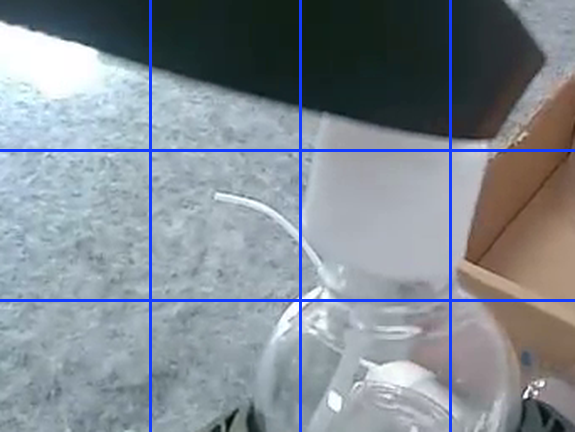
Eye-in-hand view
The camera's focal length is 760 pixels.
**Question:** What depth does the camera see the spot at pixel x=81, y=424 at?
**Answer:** It's 26.0 cm away.

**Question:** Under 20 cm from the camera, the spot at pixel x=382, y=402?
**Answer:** yes

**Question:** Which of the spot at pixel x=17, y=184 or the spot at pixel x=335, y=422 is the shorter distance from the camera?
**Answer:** the spot at pixel x=335, y=422

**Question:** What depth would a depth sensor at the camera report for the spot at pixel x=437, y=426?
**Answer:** The spot at pixel x=437, y=426 sits about 11.0 cm away.

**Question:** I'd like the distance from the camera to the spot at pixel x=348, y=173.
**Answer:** Roughly 9.9 cm from the viewpoint.

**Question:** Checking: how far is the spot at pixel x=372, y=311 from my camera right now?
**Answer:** Roughly 10.6 cm from the viewpoint.

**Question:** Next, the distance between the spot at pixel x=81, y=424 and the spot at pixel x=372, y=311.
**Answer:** Looks like 18.3 cm.

